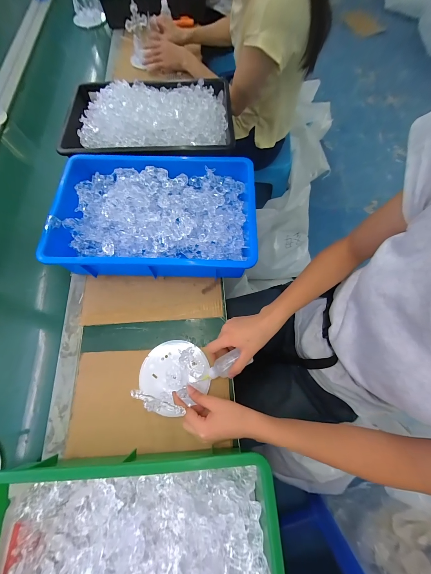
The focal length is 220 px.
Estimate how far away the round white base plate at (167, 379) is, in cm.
41.1
